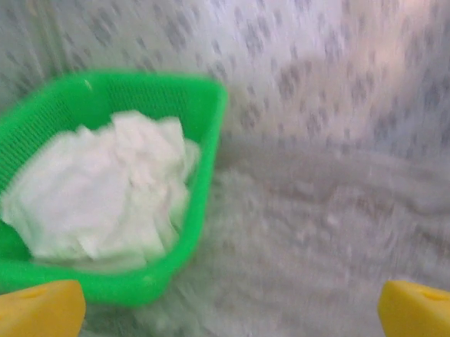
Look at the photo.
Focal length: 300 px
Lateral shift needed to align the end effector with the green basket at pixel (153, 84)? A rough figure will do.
121 mm left
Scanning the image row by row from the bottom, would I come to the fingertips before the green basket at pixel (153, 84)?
yes
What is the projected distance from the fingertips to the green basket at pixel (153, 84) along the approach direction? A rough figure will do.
426 mm
